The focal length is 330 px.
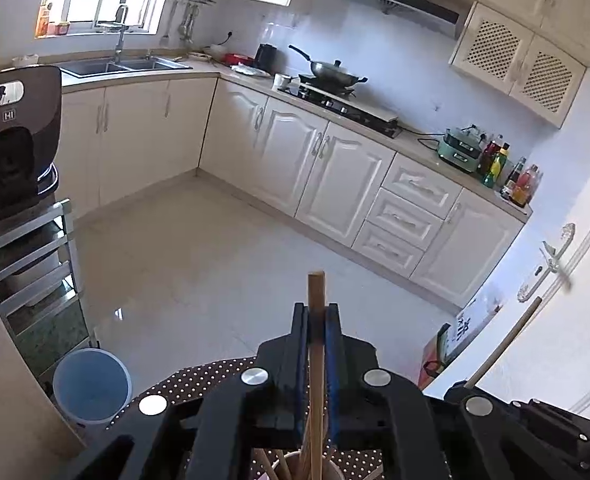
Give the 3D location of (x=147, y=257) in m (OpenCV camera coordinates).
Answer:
(-0.701, 0.086, 1.452)

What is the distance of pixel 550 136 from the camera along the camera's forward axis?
141.9cm

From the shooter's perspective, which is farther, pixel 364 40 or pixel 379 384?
pixel 364 40

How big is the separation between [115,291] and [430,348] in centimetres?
144.6

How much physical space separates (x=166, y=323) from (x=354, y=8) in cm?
210.9

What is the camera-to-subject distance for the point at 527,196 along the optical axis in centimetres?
144.1

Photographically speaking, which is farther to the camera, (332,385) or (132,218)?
(132,218)

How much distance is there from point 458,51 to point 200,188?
1785 millimetres

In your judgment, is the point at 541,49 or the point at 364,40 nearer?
the point at 541,49

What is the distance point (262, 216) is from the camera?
6.698 feet

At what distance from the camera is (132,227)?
5.165 feet

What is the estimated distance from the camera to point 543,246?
59.7cm

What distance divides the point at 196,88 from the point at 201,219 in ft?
2.53

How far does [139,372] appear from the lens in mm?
1004

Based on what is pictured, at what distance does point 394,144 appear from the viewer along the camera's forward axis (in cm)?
158.8

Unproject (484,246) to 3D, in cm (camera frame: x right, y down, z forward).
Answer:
(101.0, 4.2, 155.3)

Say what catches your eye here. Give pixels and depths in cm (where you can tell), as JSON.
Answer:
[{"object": "metal rack", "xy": [31, 266]}, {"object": "blue bin", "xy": [93, 385], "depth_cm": 79.1}, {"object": "dark appliance", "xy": [8, 137]}]

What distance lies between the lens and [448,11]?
120.9cm
